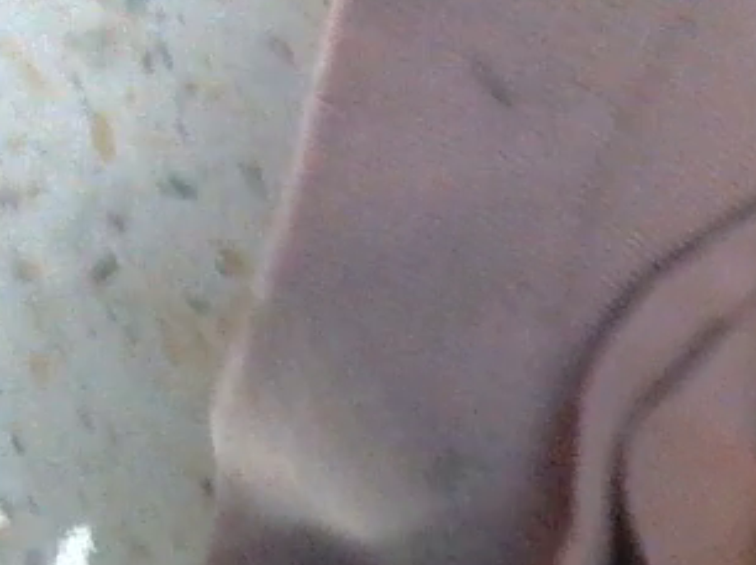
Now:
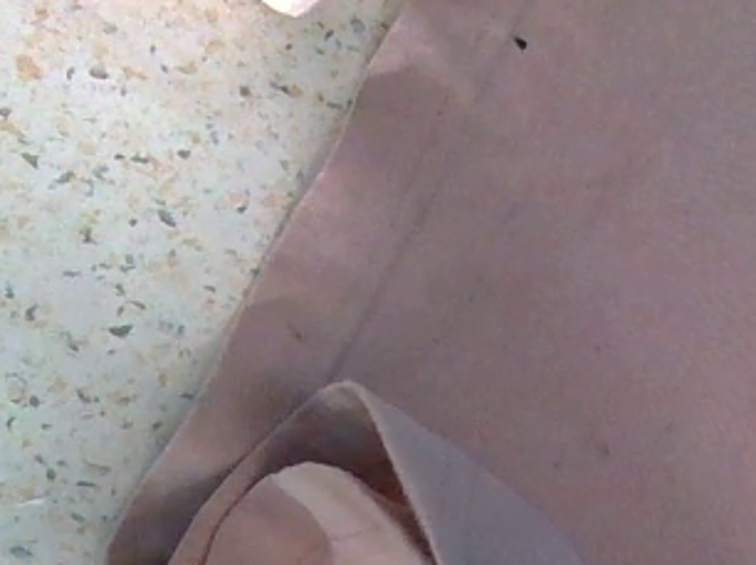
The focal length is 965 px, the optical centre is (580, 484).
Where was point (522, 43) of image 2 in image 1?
out of view
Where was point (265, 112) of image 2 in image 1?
out of view
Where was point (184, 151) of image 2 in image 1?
out of view
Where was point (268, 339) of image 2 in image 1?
[392, 17]
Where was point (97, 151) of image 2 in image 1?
out of view
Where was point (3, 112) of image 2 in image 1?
out of view
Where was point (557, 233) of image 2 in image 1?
out of view
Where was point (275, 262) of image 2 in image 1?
out of view
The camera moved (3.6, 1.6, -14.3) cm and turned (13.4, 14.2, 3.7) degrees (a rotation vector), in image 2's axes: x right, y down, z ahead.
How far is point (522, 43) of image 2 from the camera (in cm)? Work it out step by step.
Match in image 1: out of view, so can't triangulate
Depth by eye: about 23.3 cm
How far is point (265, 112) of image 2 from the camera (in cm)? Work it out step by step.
Match in image 1: out of view, so can't triangulate
Depth by eye: about 20.9 cm
